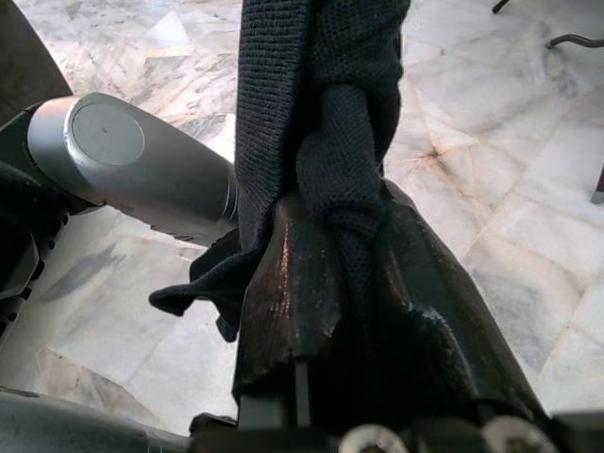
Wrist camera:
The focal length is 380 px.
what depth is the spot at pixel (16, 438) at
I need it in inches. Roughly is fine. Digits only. 8
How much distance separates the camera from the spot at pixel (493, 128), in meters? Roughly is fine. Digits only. 1.05
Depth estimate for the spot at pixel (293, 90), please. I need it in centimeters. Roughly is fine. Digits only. 7
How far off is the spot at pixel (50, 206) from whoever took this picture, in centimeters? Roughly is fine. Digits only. 27
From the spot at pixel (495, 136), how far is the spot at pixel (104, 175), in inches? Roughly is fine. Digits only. 41
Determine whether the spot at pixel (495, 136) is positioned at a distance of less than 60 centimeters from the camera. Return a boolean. False
